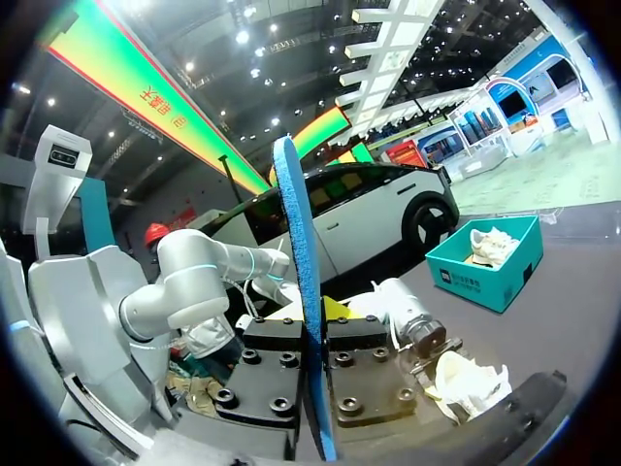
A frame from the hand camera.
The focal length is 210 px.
Estimate how far from the lens the surface at (403, 58) is. (in meters) Tell me briefly. Roughly 5.09 m.
Distance of the surface at (412, 302) from camera < 0.85 m? True or false? true
What distance is there between the surface at (346, 188) and the surface at (412, 302)? (in meters) Tell me briefly. About 2.44 m apart.
Using depth, how far is the surface at (437, 183) from the surface at (435, 317)? (in meters) Tell me briefly. About 2.80 m, straight-line.
